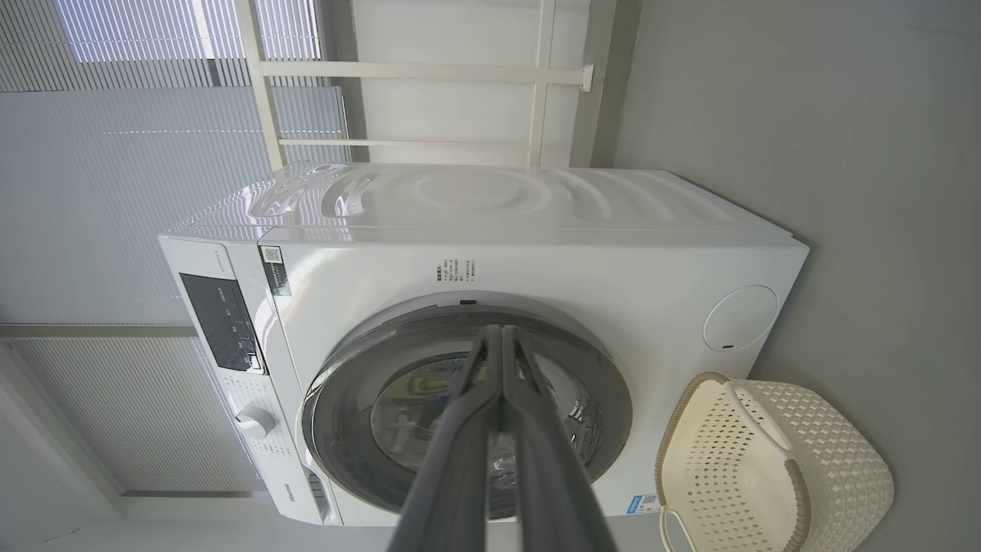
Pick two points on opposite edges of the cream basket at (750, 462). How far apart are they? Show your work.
Actual size: about 28.9 cm
Opposite edges: (656, 462), (884, 462)
Size in the image = 884 - 656 = 228 px
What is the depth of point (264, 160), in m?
1.180
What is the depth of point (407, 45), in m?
1.060
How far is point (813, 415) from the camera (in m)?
0.401
